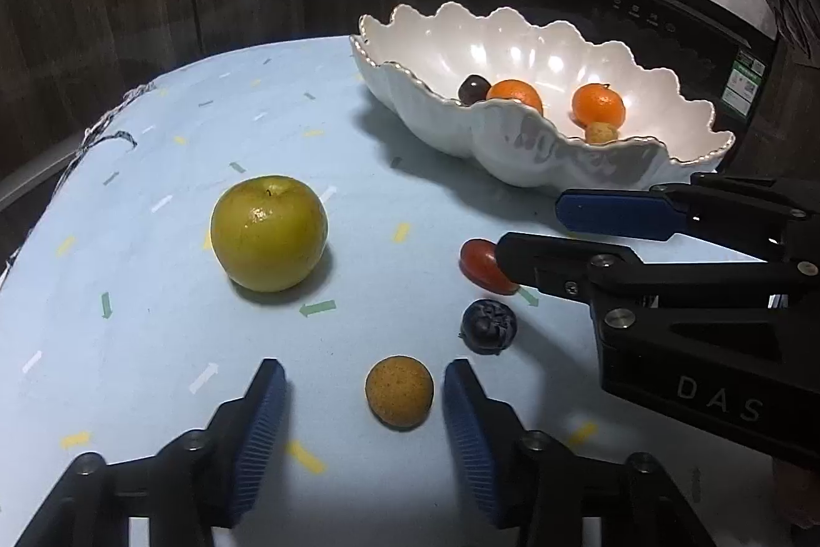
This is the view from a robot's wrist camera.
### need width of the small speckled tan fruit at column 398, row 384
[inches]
0.8 in

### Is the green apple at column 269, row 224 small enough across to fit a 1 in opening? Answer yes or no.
no

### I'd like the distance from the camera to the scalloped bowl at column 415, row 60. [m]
0.286 m

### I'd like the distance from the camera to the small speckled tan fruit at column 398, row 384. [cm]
11.4 cm

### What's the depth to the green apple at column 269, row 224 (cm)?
13.4 cm

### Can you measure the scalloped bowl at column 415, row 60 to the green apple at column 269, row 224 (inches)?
9.2 in

